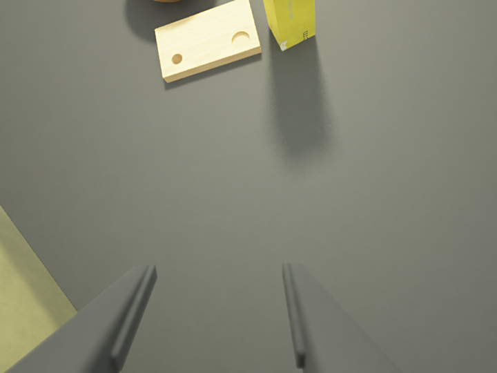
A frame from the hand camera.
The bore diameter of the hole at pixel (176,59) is 0.7 inches.
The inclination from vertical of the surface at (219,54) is 90°.
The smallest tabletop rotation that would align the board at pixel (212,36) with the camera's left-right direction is 12°.
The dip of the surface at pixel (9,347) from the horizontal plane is 90°.
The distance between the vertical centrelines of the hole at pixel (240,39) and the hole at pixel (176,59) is 3.7 inches.
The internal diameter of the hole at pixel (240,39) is 1.0 inches.
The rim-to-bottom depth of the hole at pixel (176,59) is 0.5 inches.
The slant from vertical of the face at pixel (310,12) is 0°.
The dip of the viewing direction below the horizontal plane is 74°.
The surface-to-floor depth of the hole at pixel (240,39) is 0.2 inches.
